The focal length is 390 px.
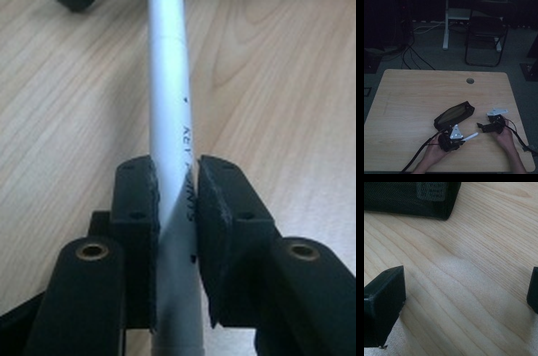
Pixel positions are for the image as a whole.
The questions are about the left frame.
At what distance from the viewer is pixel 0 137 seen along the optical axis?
0.149 metres

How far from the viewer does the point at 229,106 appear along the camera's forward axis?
0.559 ft

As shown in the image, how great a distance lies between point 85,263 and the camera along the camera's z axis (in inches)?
2.72

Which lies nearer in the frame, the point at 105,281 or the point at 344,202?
the point at 105,281

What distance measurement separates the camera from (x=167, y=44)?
138mm

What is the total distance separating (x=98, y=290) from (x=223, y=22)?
0.166 meters

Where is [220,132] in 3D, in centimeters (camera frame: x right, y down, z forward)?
(1.7, -1.9, 16.4)

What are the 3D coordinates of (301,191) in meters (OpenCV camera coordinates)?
(0.047, 0.005, 0.156)

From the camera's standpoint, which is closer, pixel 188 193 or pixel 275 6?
pixel 188 193

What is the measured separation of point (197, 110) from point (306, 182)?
53mm

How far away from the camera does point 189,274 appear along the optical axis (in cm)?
9.6

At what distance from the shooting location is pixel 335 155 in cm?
16.6

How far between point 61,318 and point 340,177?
0.442ft

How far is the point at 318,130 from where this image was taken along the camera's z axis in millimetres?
171

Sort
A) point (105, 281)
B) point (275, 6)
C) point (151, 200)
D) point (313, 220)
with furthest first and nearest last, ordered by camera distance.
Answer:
point (275, 6) → point (313, 220) → point (151, 200) → point (105, 281)

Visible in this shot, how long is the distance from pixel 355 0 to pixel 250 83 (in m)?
0.085

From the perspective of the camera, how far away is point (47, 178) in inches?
5.66
